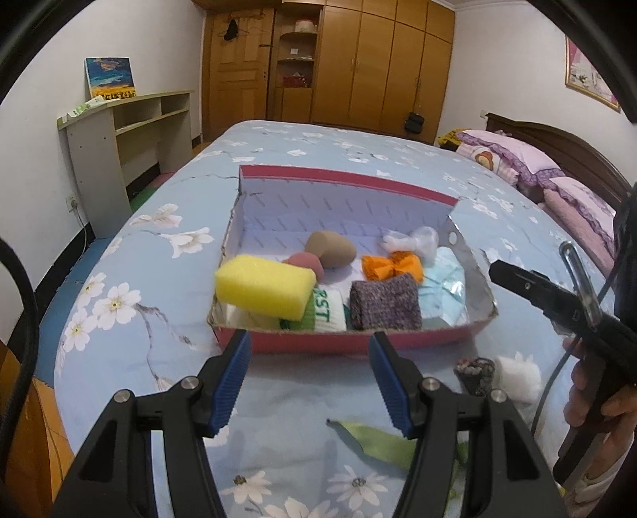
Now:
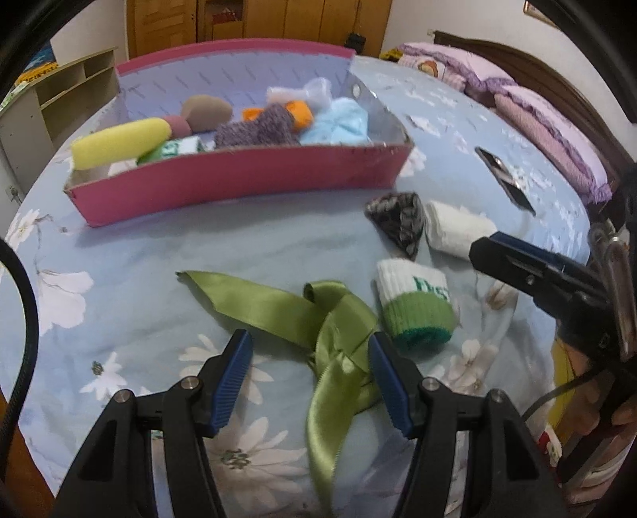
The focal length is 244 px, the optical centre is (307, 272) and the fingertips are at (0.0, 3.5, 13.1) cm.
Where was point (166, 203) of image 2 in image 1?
[306, 351]
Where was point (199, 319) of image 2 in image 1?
[345, 454]
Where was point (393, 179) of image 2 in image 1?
[474, 335]
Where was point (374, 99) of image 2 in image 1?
[469, 253]
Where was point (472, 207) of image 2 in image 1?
[524, 349]
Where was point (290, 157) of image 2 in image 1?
[422, 337]
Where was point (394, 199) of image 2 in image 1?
[479, 368]
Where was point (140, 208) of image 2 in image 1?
[281, 350]
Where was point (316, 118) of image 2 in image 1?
[425, 273]
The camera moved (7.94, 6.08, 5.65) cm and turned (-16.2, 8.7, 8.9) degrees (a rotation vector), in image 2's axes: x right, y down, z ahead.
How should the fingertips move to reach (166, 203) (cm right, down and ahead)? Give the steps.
Same point in image 1: (306, 351)
Lens distortion: too large to triangulate
Depth by eye ≈ 15.1 cm
Right of the camera ≈ -10.3 cm
Down from the camera ≈ -5.0 cm
Offset = (right, down, depth) - fingertips = (-10.3, -5.0, 15.1) - (0.0, 3.5, 13.1) = (-10.3, -8.5, 2.0) cm
Between the fingers? no
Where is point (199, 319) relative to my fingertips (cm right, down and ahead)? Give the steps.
Same point in image 1: (345, 454)
Lens distortion: too large to triangulate
Depth by eye ≈ 12.4 cm
Right of the camera ≈ -6.0 cm
Down from the camera ≈ 2.6 cm
Offset = (right, down, depth) - fingertips = (-6.0, 2.6, 12.4) - (0.0, 3.5, 13.1) = (-6.0, -0.9, -0.7) cm
Between the fingers? no
